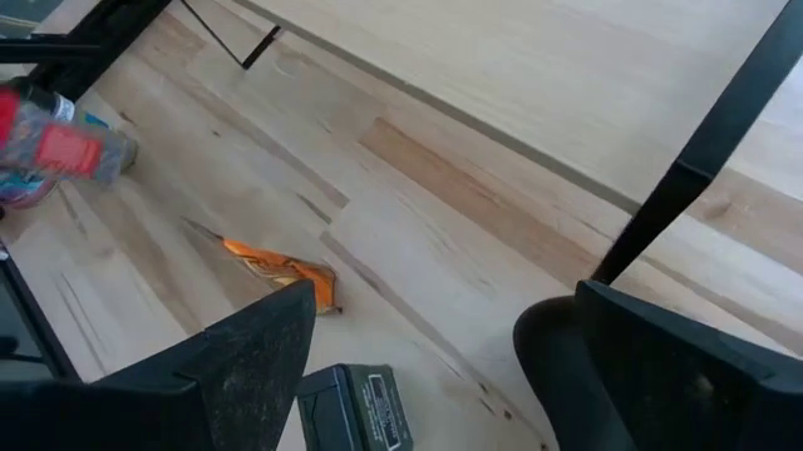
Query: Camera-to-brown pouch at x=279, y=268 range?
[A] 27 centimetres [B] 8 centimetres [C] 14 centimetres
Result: A
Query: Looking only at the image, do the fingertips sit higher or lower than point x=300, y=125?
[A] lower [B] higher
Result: A
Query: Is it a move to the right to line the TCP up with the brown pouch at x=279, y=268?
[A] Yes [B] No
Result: B
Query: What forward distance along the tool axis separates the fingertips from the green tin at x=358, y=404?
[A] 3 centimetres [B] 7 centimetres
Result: B
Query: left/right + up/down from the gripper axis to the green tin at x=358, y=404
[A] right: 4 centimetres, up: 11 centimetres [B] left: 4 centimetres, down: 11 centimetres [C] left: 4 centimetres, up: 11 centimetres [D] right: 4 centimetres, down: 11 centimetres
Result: B
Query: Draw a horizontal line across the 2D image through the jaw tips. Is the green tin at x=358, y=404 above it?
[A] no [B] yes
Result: A
